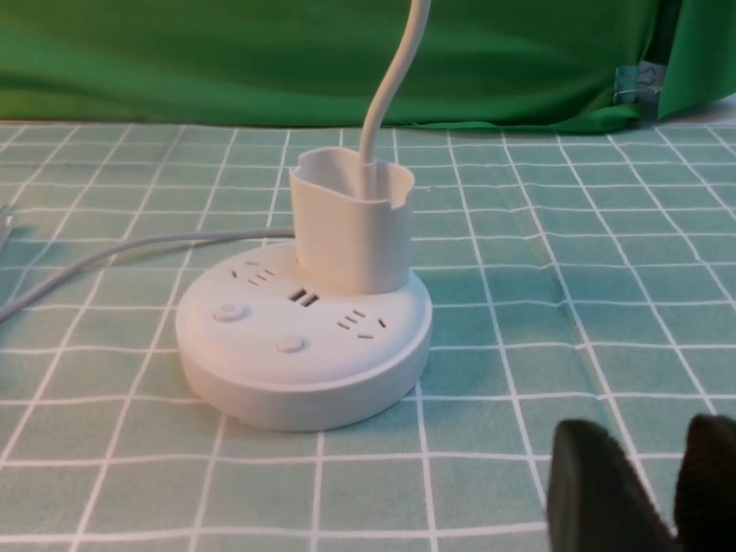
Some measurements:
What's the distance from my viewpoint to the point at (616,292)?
0.413 metres
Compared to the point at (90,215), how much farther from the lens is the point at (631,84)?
0.106 metres
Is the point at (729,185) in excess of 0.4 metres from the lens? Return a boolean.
true
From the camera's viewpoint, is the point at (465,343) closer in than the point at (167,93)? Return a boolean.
true
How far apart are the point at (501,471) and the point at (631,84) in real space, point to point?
0.437 metres
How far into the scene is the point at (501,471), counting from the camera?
0.304 metres
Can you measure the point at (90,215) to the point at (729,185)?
0.472 metres
